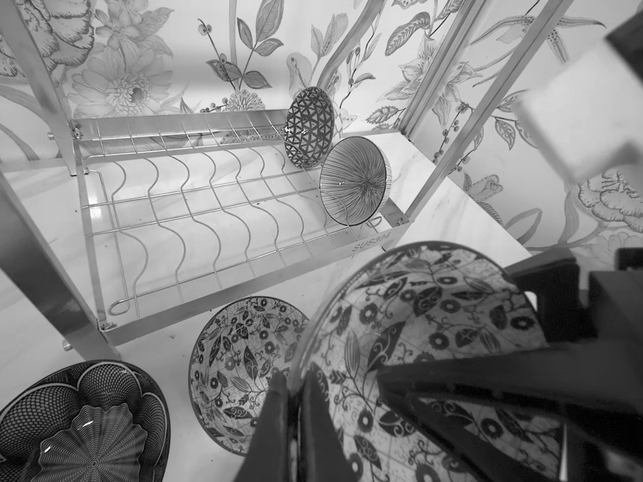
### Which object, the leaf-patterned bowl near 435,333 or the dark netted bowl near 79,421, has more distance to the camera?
The dark netted bowl

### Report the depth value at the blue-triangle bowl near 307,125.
43.3 cm

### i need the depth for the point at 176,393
24.2 cm

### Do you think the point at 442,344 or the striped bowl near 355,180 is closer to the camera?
The point at 442,344

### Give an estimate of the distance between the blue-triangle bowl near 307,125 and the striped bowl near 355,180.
11.6 cm

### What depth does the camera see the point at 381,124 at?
73.3 cm

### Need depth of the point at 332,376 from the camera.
11.6 cm

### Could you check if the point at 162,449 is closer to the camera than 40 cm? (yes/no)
Yes

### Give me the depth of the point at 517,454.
12.0 cm

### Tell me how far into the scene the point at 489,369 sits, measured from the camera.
9.2 cm

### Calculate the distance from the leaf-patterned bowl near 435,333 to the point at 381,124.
69.4 cm

